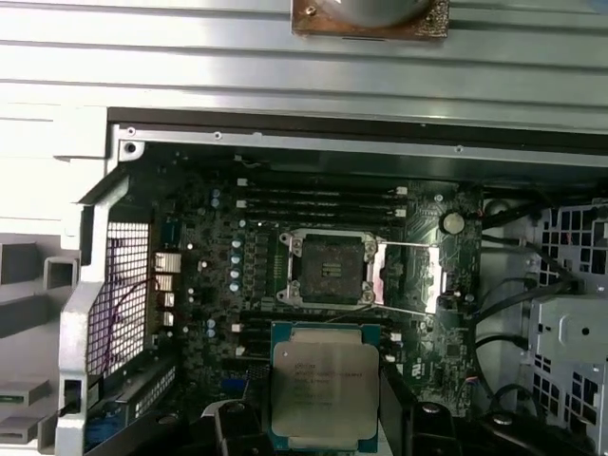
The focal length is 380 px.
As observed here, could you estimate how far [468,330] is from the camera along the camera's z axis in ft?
1.19

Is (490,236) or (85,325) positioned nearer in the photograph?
(85,325)

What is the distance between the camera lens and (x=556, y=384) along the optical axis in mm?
337

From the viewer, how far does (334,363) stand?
0.494 ft

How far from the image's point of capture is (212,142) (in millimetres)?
215

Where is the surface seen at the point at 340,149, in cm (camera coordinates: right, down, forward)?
(2.2, -4.7, 21.4)

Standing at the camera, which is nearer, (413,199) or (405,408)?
(405,408)

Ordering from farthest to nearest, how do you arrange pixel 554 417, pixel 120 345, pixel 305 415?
pixel 554 417 > pixel 120 345 > pixel 305 415

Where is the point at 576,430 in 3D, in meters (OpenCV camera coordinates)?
(0.227, 0.165, 0.309)

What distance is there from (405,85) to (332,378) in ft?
1.08

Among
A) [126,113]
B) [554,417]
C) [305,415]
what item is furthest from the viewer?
[554,417]

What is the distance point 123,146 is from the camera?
216 millimetres

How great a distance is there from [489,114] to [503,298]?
0.19 meters

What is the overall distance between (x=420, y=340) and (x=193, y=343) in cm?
22.0

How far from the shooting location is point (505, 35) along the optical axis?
386 millimetres

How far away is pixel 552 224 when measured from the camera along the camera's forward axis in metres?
0.36

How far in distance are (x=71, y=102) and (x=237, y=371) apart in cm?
32.2

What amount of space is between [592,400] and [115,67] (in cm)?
52.6

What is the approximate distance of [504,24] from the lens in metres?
0.39

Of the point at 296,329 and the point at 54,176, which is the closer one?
the point at 296,329

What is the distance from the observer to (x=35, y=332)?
379 millimetres

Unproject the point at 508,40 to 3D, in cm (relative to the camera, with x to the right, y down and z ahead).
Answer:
(21.4, -19.8, 38.6)

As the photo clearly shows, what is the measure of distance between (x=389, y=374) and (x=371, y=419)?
2.3 centimetres
